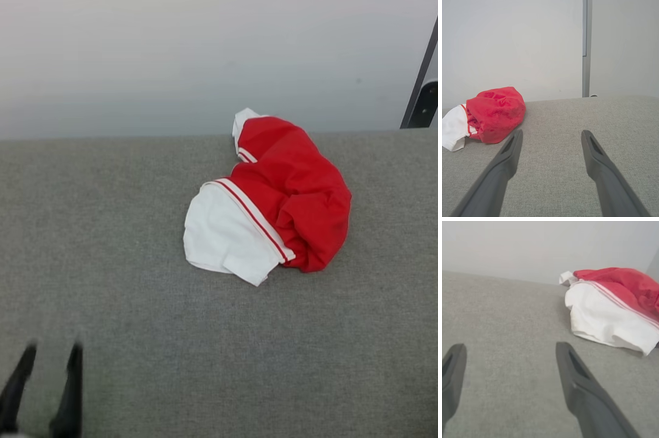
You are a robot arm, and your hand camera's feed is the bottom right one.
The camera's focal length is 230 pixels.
Prompt: does the camera sit more than 160 mm from the garment at <634, 306>
Answer in JSON.
Response: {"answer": true}

Prompt: If I drew a straight line from the spot at <626, 254> to the garment at <634, 306>, how long would it be (mm)? Answer in JSON.
Response: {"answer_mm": 427}

Prompt: If I'm looking through this camera, how far away is the spot at <626, 254> (mm)? Answer in JSON.
Response: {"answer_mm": 706}

Prompt: Along the viewing direction, how far away is the spot at <514, 409> (mm)? Answer in JSON.
Response: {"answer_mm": 204}

Prompt: So how far away from us is the spot at <613, 263> in this picture (mm)? Answer in JSON.
Response: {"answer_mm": 712}

Prompt: From where the camera stands, is the spot at <465, 267> or the spot at <492, 296> closer? Answer in JSON.
Response: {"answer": "spot at <492, 296>"}

Prompt: What's the depth to the spot at <631, 271> (mm)? Answer in JSON.
Response: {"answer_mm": 380}

